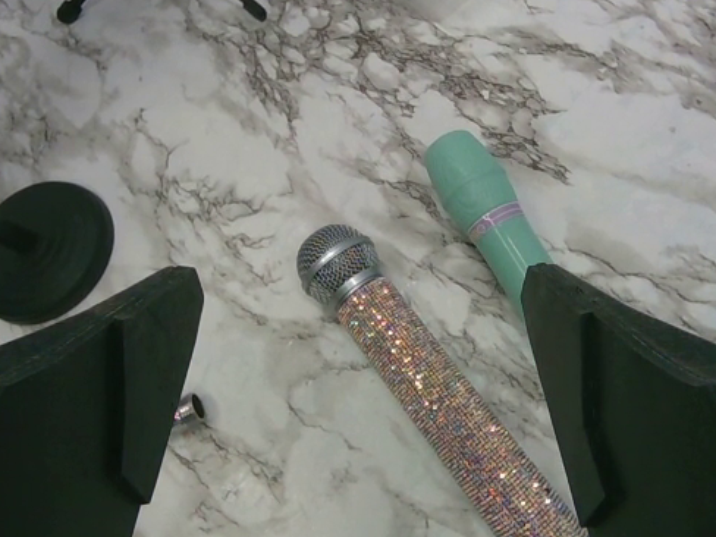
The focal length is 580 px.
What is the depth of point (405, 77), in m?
0.44
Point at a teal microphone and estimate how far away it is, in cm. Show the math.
Location: (470, 179)
Endpoints: (466, 236), (517, 202)
Span in pixels = sqrt((517 - 466)**2 + (236 - 202)**2) = 61 px
Actual span ~ 3.7 cm
Distance = focal length * actual span / span in pixels = 580 * 3.7 / 61 = 35.2 cm
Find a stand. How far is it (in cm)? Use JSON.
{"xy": [43, 248], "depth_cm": 41.3}
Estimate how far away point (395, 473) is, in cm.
33.3
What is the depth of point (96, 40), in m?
0.51
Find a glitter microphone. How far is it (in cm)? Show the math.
Location: (339, 263)
Endpoints: (413, 421), (467, 381)
Span in pixels = sqrt((467 - 413)**2 + (421 - 381)**2) = 67 px
Actual span ~ 3.7 cm
Distance = focal length * actual span / span in pixels = 580 * 3.7 / 67 = 32.0 cm
